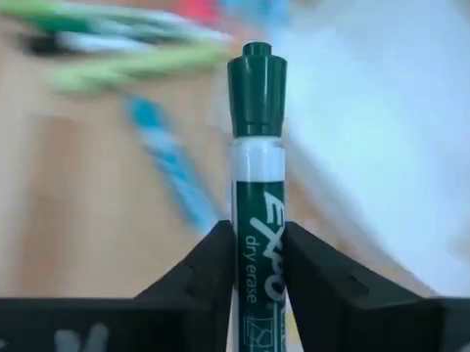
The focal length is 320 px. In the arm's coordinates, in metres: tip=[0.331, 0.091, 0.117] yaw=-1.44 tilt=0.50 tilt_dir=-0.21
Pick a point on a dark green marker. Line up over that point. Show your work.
Dark green marker: at (257, 147)
Going straight down, the gripper lands at: (257, 231)
Gap right in the picture ≈ -0.007 m
Gap up in the picture ≈ 0.025 m
Picture right, in the arm's axes = (cos(yaw), sin(yaw)) = (cos(-1.44), sin(-1.44)) = (0.130, -0.991)
Picture up, in the arm's axes = (-sin(yaw), cos(yaw)) = (0.991, 0.130)
Move = gap right × picture right + gap up × picture up = -0.007 × (0.130, -0.991) + 0.025 × (0.991, 0.130) = (0.024, 0.010) m
Goal = tip + move = (0.331, 0.091) + (0.024, 0.010) = (0.355, 0.101) m
Length of the move = √(0.024² + 0.010²) = 0.026 m
Already lined up (within 0.02 m)? 0.026 ≥ 0.02, so no
